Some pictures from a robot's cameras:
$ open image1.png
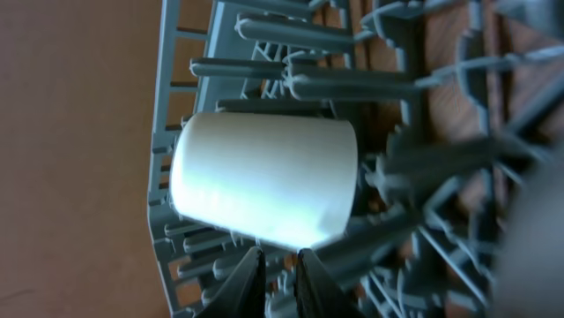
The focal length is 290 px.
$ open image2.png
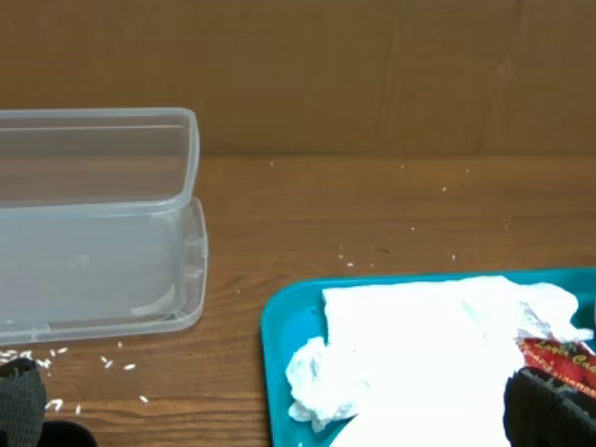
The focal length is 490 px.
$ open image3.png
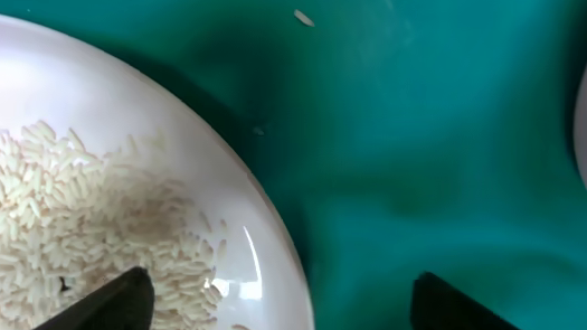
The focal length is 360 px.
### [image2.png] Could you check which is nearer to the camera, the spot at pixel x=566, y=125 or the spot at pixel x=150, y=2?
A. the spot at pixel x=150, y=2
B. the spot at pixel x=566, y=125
A.

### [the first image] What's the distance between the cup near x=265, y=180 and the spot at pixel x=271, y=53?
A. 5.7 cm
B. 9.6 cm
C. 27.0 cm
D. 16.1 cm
D.

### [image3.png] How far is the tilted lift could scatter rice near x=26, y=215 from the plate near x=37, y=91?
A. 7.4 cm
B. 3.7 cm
B.

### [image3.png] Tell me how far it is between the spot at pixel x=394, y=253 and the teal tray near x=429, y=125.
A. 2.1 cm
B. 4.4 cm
B.

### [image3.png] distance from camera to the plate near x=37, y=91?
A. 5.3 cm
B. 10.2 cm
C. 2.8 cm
B.

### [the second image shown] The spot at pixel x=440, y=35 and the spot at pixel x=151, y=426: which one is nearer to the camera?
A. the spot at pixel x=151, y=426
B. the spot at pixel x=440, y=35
A.

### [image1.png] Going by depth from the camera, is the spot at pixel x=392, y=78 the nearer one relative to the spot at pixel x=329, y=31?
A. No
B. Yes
B.

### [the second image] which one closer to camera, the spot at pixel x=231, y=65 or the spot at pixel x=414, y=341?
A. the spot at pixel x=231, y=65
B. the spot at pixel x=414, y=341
B.

